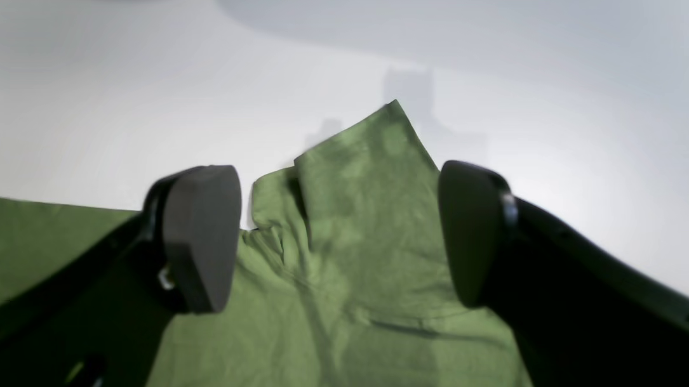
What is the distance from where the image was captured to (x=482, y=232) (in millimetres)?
81

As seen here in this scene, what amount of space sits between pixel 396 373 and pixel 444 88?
0.253 m

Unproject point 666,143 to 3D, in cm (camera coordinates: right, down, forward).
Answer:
(28.5, -4.4, 31.3)

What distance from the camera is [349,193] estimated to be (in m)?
0.303

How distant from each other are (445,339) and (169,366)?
239 mm

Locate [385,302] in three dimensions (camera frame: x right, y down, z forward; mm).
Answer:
(36, 96, 304)

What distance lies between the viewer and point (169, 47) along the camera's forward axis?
31.9cm

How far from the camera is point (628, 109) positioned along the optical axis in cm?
31.6

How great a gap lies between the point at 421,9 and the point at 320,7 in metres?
0.093

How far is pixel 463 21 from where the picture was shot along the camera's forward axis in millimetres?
324

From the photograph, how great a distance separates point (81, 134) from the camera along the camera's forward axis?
0.305 metres

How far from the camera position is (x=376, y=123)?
311 mm

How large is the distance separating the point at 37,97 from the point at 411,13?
1.148 ft

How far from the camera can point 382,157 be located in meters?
0.310

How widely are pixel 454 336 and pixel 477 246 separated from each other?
255 millimetres

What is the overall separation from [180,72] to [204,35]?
0.041 metres

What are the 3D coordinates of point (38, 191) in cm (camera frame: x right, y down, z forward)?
(-26.9, -0.1, 29.7)

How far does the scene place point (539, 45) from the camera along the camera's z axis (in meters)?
0.321
